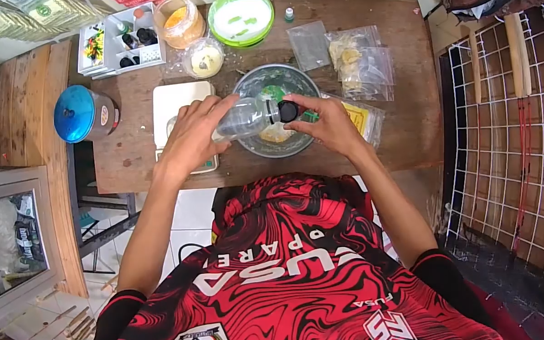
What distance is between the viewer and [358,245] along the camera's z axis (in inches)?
15.33

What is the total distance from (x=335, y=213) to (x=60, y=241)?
749 millimetres

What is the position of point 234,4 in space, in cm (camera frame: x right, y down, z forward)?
(-9.4, -43.2, 63.9)

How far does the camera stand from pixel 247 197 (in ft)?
1.70

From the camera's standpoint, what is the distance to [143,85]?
66.3cm

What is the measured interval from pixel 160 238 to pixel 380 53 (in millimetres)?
639

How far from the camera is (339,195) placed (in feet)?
1.58

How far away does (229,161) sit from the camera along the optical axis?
68.5 cm

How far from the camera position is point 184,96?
2.025 ft

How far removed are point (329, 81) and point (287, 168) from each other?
0.792 ft

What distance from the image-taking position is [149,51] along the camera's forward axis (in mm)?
642

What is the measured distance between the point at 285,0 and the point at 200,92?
1.108ft

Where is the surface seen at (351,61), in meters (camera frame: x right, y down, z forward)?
(0.193, -0.256, 0.616)

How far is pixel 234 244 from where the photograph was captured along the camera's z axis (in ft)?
1.26

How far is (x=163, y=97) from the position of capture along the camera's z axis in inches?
24.60

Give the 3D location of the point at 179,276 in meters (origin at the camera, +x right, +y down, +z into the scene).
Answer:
(-0.119, 0.141, 0.337)

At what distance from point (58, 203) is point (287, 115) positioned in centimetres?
66.6

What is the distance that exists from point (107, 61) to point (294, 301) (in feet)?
2.23
